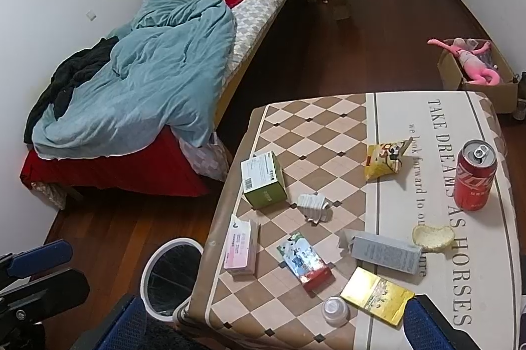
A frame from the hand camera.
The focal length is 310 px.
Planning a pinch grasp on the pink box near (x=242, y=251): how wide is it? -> 5.5cm
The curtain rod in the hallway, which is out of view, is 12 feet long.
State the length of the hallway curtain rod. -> The hallway curtain rod is 12 feet long.
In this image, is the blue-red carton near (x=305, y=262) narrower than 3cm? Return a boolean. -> false
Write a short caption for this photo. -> Assorted small items on a bedroom table
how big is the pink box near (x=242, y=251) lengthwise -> 10.1cm
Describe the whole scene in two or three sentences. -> A table with a brown and cream checkered cloth holds several small boxes, a snack packet, a red can and other small items. Behind it to the left is a bed with a rumpled light blue cover, and a cardboard box with a pink plush toy sits at the upper right. The floor is dark reddish wood.
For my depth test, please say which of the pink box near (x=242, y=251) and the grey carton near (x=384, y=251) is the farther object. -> the pink box
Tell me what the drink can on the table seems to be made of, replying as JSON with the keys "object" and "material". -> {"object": "drink can", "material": "metal"}
